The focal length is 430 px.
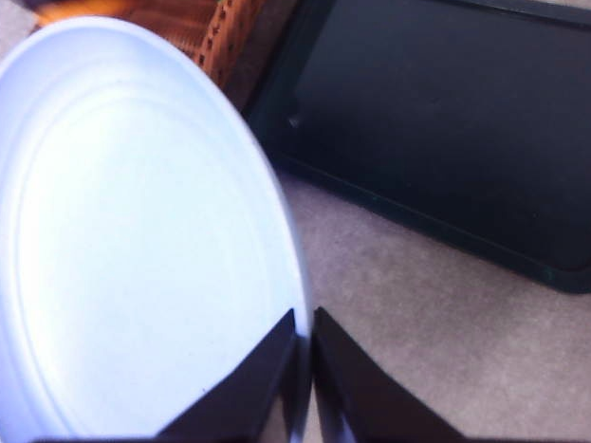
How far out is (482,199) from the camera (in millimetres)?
257

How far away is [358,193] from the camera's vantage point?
0.287m

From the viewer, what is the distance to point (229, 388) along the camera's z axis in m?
0.079

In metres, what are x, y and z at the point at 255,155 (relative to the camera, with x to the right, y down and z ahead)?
(-0.010, -0.016, 0.103)

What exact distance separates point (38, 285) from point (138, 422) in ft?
0.263

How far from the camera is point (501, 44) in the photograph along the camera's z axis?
274 mm

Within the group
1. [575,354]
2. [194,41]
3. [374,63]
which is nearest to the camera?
[575,354]

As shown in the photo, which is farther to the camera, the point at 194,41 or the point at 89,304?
the point at 194,41

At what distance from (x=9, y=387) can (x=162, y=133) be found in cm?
14.4

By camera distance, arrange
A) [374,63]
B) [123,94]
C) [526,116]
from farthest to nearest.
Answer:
[374,63]
[526,116]
[123,94]

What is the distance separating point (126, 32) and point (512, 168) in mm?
221

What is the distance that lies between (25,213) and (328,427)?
0.551ft

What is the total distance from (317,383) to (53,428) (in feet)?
0.472

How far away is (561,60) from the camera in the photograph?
0.258m

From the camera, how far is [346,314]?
27.8 cm

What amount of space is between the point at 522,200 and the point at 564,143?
0.135 feet

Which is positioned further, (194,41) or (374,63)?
(194,41)

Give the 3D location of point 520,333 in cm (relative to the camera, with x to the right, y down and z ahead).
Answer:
(12.5, 6.2, 23.7)

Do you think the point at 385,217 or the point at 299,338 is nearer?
the point at 299,338

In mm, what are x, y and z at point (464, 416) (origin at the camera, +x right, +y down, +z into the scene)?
(94, 109, 239)

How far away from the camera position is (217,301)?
0.461ft

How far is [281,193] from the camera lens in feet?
0.336

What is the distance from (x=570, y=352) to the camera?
0.741 ft
